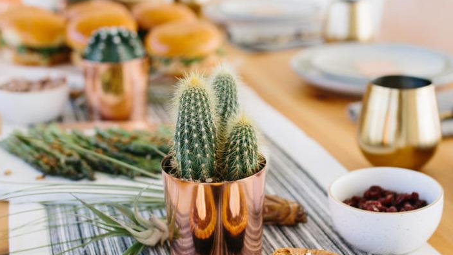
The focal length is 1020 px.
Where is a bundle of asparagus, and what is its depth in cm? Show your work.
Position in the image: (90, 150)
Edges: (0, 146), (166, 153)
Apparent size = √((166 − 0)² + (153 − 146)²) = 166 px
True size ≈ 19.4 cm
Depth = focal length × true size ÷ apparent size = 1020 × 19.4 ÷ 166 = 119.2 cm
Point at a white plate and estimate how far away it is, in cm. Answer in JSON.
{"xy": [372, 64], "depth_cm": 151.2}
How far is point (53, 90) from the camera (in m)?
1.362
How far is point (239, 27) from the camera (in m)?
1.871
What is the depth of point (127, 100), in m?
1.366
